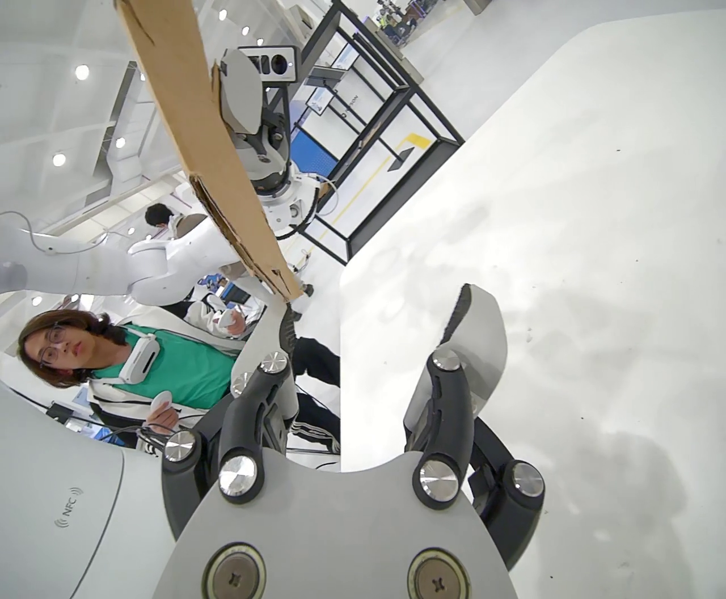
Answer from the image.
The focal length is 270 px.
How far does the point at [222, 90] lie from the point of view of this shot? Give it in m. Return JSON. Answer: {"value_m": 0.181}
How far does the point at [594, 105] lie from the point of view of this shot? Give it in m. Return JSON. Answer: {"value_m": 0.271}
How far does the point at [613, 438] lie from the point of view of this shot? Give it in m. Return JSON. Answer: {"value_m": 0.144}
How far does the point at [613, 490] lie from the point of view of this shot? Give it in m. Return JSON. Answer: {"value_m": 0.132}
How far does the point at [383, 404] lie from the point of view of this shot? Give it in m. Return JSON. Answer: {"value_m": 0.311}
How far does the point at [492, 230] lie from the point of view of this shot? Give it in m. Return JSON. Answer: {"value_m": 0.312}
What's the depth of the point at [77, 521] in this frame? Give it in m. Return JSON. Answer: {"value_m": 0.245}
